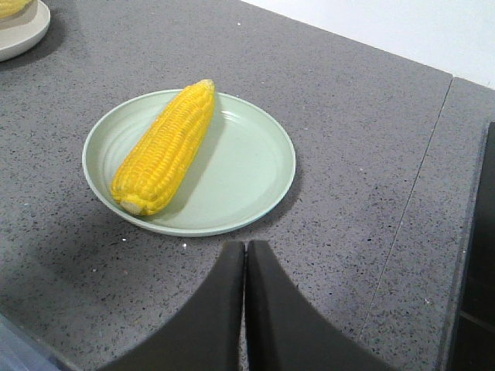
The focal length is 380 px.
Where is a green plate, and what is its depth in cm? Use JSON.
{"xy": [241, 173], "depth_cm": 37.2}
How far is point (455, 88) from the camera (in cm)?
54.5
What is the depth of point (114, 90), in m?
0.452
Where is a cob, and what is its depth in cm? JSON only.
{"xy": [150, 175], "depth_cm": 30.6}
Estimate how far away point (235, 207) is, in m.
0.339
